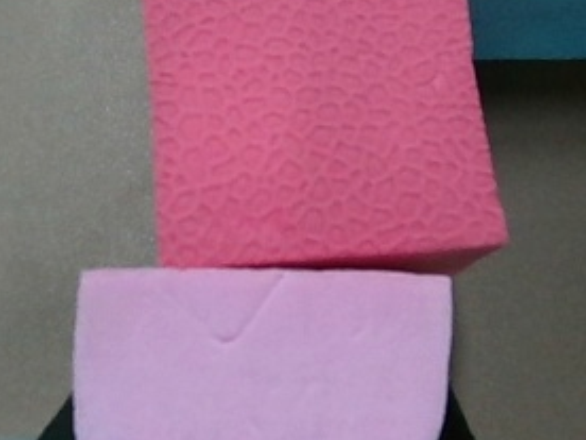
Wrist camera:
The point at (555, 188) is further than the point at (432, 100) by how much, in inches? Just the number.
2.4
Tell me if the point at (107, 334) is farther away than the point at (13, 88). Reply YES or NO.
NO.
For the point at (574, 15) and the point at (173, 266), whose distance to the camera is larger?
point at (574, 15)
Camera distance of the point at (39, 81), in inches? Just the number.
7.9
